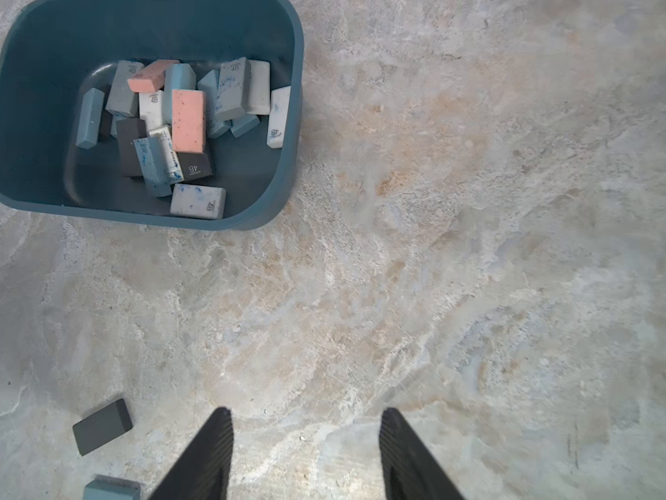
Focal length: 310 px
Suppose another picture is butted against this photo's right edge. Is the speckled pink eraser located at (188,101) nearer that shared border than the opposite edge?
1: no 2: yes
Answer:
1: no
If someone said the camera shows the dark grey eraser located at (108,422) on the gripper's right, would you disagree or agree?
1: agree 2: disagree
Answer:
2: disagree
